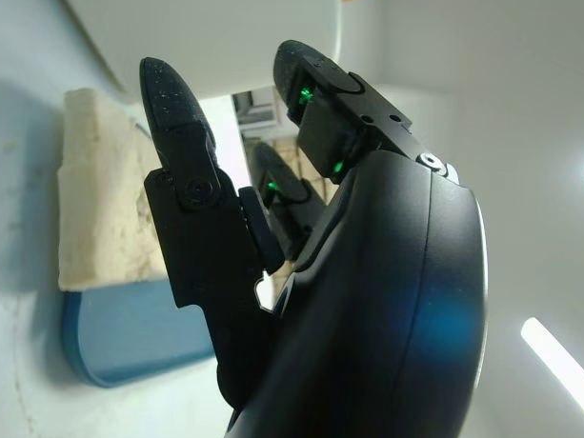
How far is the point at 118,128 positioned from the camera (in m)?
0.146

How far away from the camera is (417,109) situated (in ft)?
13.207

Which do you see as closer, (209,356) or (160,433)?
(160,433)

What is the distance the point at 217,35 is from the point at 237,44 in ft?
0.043

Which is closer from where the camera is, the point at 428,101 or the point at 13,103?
the point at 13,103

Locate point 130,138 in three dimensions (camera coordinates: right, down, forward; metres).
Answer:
(-0.091, -0.045, 0.157)

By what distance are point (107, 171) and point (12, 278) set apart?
59 mm

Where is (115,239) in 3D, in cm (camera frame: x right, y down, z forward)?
(-8.2, 1.0, 13.1)

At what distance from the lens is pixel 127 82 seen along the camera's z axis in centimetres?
19.2

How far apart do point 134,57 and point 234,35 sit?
0.067 m

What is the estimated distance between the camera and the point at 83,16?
0.526 ft

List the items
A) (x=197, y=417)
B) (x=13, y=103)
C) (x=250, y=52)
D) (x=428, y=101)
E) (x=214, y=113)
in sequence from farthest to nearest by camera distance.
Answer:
(x=428, y=101) > (x=214, y=113) > (x=197, y=417) > (x=250, y=52) > (x=13, y=103)

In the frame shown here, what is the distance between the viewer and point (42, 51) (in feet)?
0.469

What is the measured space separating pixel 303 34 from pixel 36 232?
184mm

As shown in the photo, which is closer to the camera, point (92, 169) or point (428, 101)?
point (92, 169)

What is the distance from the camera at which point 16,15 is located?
0.128m

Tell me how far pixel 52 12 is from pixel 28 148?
89 millimetres

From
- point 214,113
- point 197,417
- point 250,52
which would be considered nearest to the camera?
point 250,52

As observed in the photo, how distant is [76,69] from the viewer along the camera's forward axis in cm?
16.6

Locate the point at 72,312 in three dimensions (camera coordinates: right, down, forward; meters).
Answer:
(-0.103, 0.044, 0.130)

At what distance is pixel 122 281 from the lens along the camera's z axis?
0.131 meters

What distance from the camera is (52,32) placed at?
0.496 feet

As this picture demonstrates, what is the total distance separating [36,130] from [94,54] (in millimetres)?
84
